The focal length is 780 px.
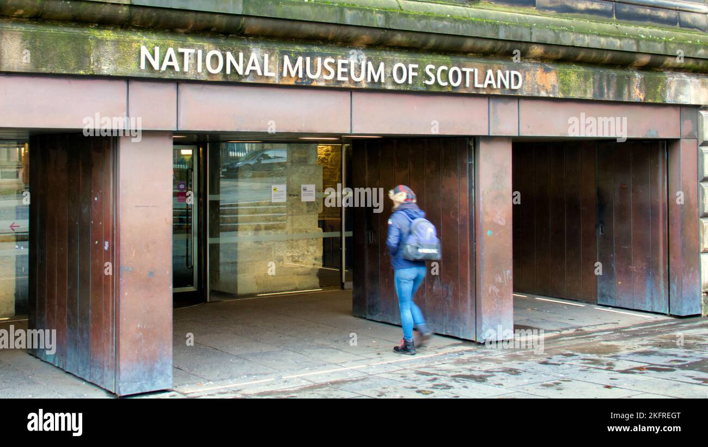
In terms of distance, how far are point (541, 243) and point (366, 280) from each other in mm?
3305

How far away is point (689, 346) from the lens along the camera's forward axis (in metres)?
8.45

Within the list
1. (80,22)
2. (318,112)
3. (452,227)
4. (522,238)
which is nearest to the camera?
(80,22)

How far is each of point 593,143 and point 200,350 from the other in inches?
244

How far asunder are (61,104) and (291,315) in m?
5.12

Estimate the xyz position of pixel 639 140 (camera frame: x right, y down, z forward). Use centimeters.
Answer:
(379, -110, 1037)

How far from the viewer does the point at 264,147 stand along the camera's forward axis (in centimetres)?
1191

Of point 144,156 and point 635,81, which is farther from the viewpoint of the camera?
point 635,81

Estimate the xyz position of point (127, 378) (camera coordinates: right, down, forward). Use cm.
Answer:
(-187, 127, 643)

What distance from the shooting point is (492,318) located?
28.0ft

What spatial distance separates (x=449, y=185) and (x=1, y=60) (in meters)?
4.78

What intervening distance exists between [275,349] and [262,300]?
11.0ft

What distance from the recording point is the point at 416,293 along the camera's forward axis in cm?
941

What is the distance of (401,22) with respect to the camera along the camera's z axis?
301 inches

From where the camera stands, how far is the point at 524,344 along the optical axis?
8.66 m

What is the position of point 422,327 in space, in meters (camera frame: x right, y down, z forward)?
(0.70, 1.05, 7.92)

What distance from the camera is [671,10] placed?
10.2 metres

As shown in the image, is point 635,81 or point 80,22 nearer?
point 80,22

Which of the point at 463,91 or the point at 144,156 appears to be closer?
the point at 144,156

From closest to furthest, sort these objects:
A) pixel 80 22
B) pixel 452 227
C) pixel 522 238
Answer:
pixel 80 22
pixel 452 227
pixel 522 238

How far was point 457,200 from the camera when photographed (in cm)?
863

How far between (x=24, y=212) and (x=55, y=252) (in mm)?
2703

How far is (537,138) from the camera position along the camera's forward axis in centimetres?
933
